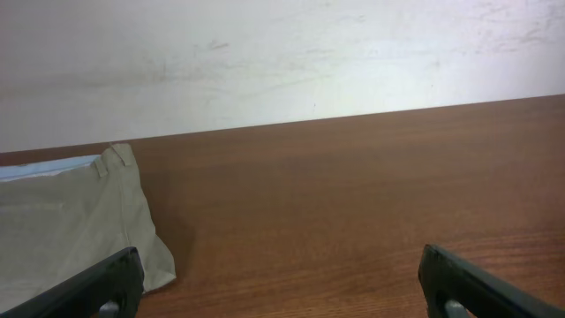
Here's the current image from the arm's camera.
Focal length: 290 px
Estimate how far the surface at (531, 19) lies from the surface at (392, 301) in the physical scene. Answer in a sentence.
Answer:
Measured point to point, the surface at (392, 301) and the surface at (531, 19) are 26.3 in apart.
Is it the surface at (379, 167) or the surface at (322, 233) that's farther from the camera? Answer in a sentence.
Answer:
Measured from the camera, the farther of the surface at (379, 167) and the surface at (322, 233) is the surface at (379, 167).
Compute the norm of the vector from the surface at (543, 289) to the surface at (276, 194). Answer in a sentence.
Answer:
The segment joining the surface at (543, 289) and the surface at (276, 194) has a length of 11.7 in.
how far away is the surface at (276, 194) from the camera in this shot
Answer in a sentence.
Answer:
The scene depth at the surface at (276, 194) is 16.2 in.
For this image, is the surface at (543, 289) less than 5 in away from the camera?
Answer:
No.
Does the surface at (124, 291) or the surface at (392, 301) sit farther from the camera? Answer in a sentence.
Answer:
Seen from the camera, of the surface at (124, 291) and the surface at (392, 301) the further one is the surface at (392, 301).
